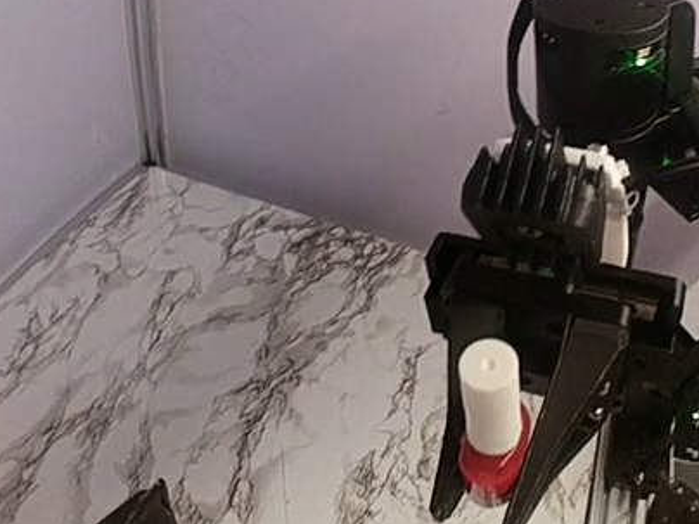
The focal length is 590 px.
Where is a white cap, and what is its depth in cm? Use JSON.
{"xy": [490, 360], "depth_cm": 14.6}
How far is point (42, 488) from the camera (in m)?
0.431
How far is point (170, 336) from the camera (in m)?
0.598
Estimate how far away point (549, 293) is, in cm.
20.6
